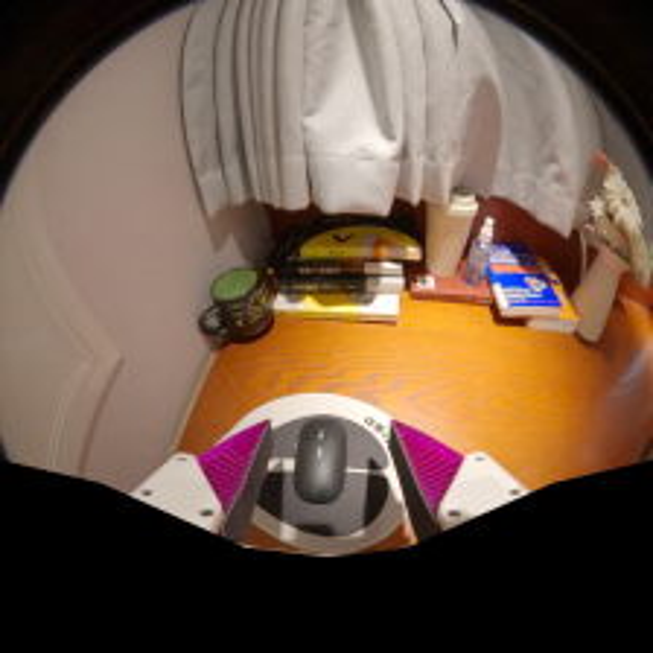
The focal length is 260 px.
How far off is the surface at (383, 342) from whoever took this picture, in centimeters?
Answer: Its depth is about 39.0cm.
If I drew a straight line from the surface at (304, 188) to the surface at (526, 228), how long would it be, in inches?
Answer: Around 19.9in, point to point.
